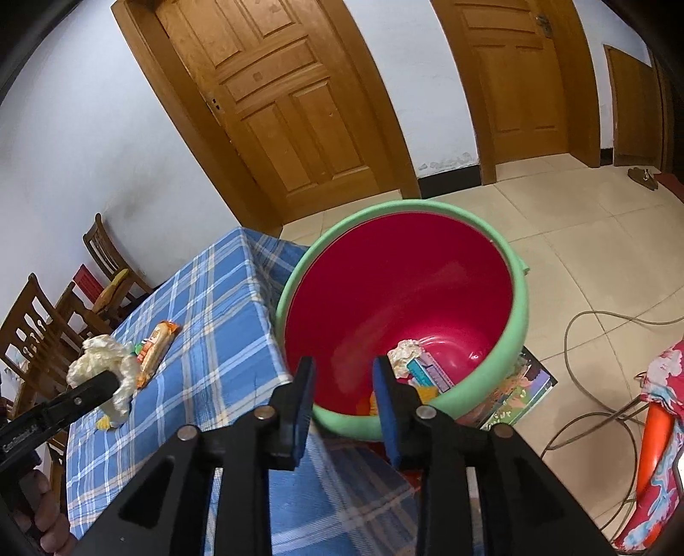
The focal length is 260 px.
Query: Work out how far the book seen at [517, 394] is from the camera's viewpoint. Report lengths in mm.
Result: Its depth is about 325 mm.
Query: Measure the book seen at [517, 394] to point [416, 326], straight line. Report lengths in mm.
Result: About 207 mm.
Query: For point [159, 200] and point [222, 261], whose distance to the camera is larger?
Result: I'd go with point [159, 200].
